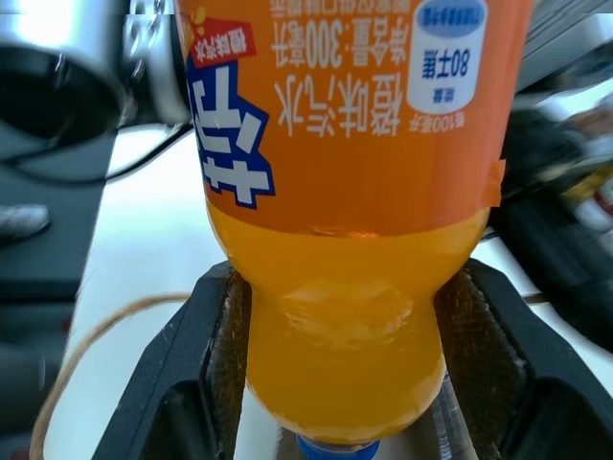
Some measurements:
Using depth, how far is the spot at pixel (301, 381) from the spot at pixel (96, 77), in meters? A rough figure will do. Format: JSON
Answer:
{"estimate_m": 0.18}
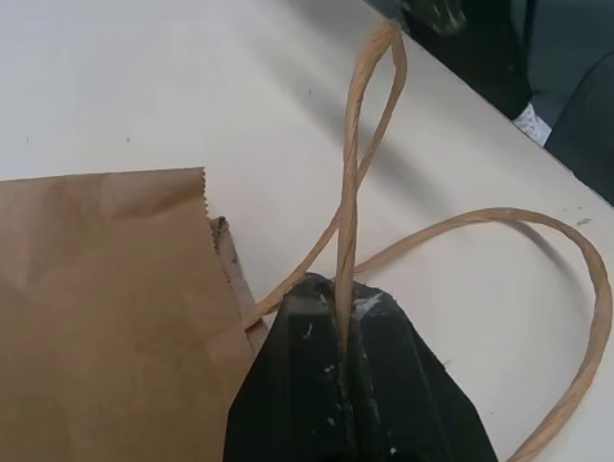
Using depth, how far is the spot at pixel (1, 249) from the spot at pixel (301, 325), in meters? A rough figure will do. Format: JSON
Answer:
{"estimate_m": 0.08}
